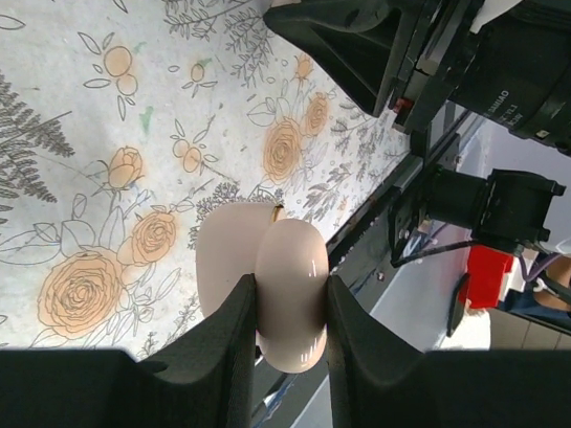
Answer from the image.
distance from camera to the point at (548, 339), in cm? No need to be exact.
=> About 431 cm
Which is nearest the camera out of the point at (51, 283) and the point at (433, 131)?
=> The point at (51, 283)
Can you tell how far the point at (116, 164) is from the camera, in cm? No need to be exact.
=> About 19 cm
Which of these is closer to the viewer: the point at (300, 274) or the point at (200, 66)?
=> The point at (300, 274)
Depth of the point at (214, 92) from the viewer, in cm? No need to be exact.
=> About 23 cm
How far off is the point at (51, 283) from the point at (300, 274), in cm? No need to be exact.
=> About 11 cm
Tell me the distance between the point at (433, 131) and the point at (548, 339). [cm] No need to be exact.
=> About 475 cm
